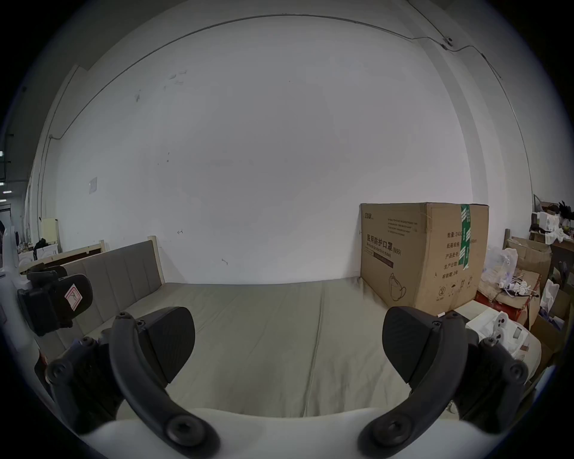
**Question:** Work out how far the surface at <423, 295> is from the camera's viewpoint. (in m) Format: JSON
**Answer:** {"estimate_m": 0.482}

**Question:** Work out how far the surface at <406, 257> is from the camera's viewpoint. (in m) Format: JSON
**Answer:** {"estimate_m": 0.579}

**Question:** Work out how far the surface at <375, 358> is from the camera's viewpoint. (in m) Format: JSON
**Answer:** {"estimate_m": 0.399}

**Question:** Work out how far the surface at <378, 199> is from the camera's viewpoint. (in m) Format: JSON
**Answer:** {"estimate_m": 1.033}

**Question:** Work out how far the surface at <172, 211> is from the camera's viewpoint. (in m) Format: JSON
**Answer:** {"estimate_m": 1.050}

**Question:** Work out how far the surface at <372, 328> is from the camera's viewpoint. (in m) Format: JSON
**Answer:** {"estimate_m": 0.549}

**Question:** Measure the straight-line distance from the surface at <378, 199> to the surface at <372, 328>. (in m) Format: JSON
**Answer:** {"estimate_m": 0.820}

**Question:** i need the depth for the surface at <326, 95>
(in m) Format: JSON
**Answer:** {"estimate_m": 0.939}

